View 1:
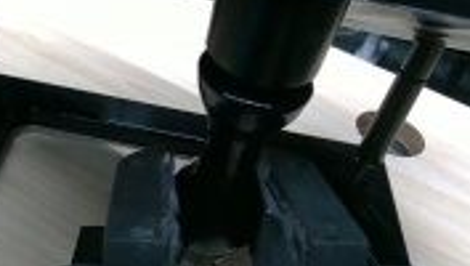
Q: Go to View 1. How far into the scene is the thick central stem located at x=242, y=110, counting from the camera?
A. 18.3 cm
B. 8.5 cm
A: B
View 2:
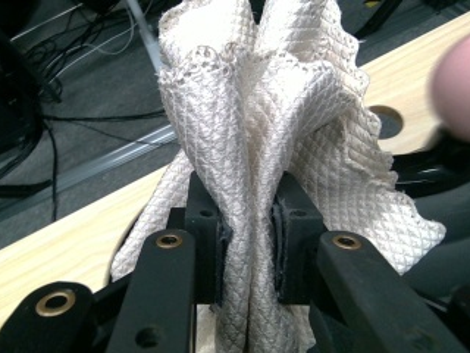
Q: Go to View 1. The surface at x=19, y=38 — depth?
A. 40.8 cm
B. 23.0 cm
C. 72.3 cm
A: A
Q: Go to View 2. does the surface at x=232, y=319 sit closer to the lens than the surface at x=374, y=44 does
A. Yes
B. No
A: A
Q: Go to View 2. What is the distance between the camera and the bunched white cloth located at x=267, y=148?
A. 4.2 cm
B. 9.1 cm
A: B
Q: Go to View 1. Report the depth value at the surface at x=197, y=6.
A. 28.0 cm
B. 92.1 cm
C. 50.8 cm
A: C
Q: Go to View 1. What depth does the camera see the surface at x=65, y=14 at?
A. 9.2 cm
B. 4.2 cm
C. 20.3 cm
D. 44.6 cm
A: D
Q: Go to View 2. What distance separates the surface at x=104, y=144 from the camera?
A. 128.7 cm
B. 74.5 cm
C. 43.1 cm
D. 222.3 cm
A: A
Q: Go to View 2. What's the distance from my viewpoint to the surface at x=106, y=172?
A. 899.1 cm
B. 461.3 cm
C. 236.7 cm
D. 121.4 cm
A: D
